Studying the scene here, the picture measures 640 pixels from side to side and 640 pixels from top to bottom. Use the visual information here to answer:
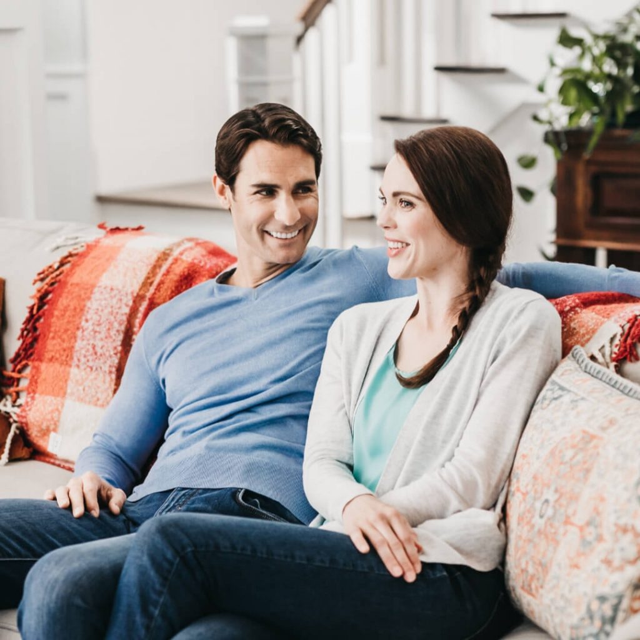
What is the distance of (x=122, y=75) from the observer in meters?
4.85

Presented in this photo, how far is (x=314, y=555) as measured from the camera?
129cm

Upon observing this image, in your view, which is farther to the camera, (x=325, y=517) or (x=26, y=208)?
(x=26, y=208)

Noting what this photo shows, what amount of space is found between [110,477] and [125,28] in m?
3.56

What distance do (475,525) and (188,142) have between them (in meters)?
4.24

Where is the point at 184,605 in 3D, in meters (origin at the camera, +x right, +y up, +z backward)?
(-0.17, -0.37, -1.28)

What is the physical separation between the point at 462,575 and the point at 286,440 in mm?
462

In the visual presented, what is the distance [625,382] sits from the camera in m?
1.36

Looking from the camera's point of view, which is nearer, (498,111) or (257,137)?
(257,137)

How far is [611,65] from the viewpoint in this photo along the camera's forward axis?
2.99 m

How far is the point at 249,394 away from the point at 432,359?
389mm

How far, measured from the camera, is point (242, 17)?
540cm

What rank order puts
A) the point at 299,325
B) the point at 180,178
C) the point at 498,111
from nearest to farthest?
the point at 299,325 → the point at 498,111 → the point at 180,178

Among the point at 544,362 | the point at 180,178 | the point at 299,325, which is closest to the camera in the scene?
the point at 544,362

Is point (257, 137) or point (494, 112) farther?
point (494, 112)

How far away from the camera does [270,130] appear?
5.81ft

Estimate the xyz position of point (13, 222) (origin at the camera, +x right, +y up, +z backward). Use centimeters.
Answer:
(-76, 24, -246)

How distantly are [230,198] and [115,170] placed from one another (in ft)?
10.1

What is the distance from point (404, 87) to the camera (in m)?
3.77

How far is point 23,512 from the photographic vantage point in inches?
63.3

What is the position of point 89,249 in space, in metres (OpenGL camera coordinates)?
(-0.53, 0.16, -2.28)

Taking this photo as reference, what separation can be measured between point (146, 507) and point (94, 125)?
10.9 feet

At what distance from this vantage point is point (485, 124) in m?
3.48
